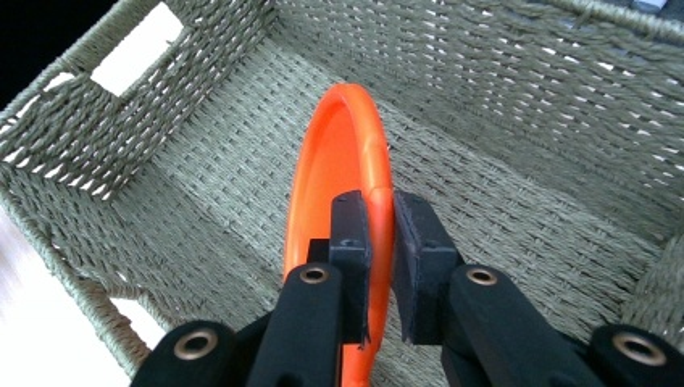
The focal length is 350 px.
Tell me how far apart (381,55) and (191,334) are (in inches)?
11.23

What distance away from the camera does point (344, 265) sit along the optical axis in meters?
0.075

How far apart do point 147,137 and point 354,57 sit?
20.4cm

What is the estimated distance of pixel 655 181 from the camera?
0.717 feet

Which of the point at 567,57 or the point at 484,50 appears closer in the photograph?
the point at 567,57

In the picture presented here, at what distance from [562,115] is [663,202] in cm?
8.7

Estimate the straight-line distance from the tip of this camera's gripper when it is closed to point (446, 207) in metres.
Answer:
0.163

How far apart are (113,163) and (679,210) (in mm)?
427

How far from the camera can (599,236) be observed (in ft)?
0.755

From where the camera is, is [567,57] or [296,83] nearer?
[567,57]

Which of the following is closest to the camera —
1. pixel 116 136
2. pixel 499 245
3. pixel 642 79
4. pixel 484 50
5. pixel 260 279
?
pixel 642 79

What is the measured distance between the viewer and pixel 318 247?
0.090 m

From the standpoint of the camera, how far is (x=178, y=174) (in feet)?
1.062

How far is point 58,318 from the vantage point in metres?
0.309

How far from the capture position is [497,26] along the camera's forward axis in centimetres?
20.1

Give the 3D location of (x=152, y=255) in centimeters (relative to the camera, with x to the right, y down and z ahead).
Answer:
(-15.8, 5.2, 29.3)

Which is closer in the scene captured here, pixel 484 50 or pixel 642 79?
pixel 642 79

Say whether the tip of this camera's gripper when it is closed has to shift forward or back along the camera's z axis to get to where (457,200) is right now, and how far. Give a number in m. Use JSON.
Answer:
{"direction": "forward", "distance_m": 0.147}

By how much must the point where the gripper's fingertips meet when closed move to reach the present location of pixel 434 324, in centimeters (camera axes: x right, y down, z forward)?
(1.1, 2.2, -3.6)

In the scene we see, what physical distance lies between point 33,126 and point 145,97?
80mm

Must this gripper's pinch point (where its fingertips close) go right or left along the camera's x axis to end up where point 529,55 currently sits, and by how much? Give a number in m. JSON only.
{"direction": "right", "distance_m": 0.101}

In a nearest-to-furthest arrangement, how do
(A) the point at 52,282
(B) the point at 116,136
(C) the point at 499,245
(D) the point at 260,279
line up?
(C) the point at 499,245 → (D) the point at 260,279 → (B) the point at 116,136 → (A) the point at 52,282

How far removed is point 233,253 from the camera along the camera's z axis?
0.285 meters

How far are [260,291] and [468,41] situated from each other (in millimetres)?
229

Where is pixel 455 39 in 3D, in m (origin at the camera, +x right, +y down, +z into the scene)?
(0.075, -0.101, 0.230)

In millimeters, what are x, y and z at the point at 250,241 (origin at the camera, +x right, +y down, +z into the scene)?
(-74, 39, 286)

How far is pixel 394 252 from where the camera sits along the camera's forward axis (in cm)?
9.1
